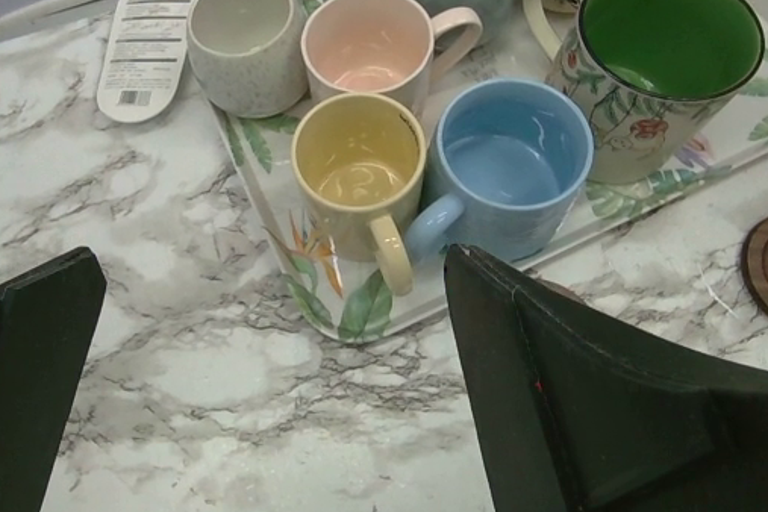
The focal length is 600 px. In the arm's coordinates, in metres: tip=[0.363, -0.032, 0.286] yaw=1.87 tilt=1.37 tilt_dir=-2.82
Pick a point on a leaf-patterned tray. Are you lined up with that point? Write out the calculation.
Leaf-patterned tray: at (341, 294)
Spot straight below the gripper: (335, 409)
Gap right in the image ≈ 0.007 m
Gap up in the image ≈ 0.075 m
Image right, in the arm's axes = (cos(yaw), sin(yaw)) = (cos(1.87), sin(1.87)) = (-0.295, 0.956)
Image up, in the arm's axes = (-sin(yaw), cos(yaw)) = (-0.956, -0.295)
Move = gap right × image right + gap up × image up = 0.007 × (-0.295, 0.956) + 0.075 × (-0.956, -0.295) = (-0.074, -0.015) m
Goal = tip + move = (0.363, -0.032) + (-0.074, -0.015) = (0.289, -0.047) m
Length of the move = √((-0.074)² + (-0.015)²) = 0.076 m
Lined up (within 0.02 m)? 0.076 ≥ 0.02, so no
